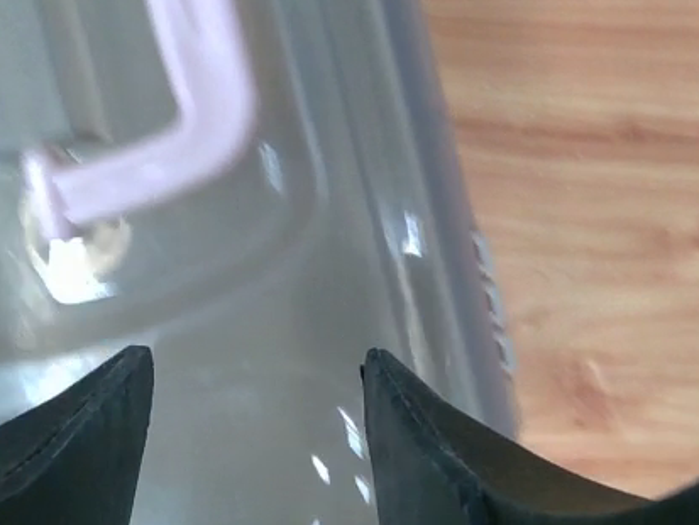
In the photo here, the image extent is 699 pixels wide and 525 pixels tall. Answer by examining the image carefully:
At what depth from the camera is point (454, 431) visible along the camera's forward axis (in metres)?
0.097

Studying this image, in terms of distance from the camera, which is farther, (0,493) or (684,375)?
(684,375)

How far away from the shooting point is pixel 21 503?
7.3 centimetres

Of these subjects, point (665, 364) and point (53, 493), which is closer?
point (53, 493)

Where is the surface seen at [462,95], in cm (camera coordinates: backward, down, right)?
(-36.7, -9.0, 6.1)

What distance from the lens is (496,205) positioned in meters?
0.372

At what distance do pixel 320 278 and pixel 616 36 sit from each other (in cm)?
20.5

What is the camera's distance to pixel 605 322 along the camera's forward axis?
0.377 m

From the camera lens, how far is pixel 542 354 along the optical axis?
377mm

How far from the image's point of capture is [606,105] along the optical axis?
1.213ft

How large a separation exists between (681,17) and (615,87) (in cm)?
4.9

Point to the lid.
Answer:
(254, 268)

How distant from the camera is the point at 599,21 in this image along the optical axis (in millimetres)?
367

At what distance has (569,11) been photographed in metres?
0.366

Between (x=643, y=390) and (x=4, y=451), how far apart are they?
36.6 centimetres

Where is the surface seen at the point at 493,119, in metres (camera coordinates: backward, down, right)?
(-0.368, -0.077, 0.077)

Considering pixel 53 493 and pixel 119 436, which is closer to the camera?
pixel 53 493

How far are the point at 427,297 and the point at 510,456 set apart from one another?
29.4cm
